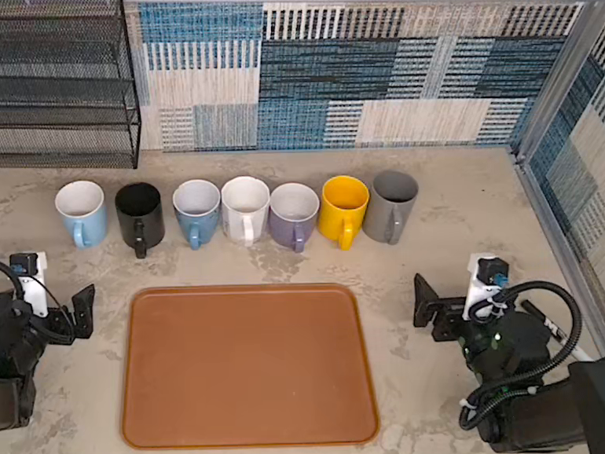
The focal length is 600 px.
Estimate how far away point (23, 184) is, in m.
1.20
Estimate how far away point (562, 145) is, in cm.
114.4
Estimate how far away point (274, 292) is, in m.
1.03
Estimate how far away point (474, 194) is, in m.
1.16
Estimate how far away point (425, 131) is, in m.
1.25
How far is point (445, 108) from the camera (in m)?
1.20
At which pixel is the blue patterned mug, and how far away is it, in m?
(196, 203), 1.063 m
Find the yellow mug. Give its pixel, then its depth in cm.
(344, 199), 107.7 cm
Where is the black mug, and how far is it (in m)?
(139, 209), 1.026 m
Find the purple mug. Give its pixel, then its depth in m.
(293, 210), 1.102 m
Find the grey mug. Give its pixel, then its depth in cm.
(394, 193), 101.6 cm
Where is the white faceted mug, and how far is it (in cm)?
(246, 200), 105.9 cm
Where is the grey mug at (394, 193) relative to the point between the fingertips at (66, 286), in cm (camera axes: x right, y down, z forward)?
54.1, -15.0, 6.8
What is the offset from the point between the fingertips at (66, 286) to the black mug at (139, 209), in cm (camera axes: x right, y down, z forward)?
10.6, -12.3, 7.8
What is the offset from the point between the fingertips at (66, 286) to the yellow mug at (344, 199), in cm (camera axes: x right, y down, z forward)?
47.0, -14.2, 13.0
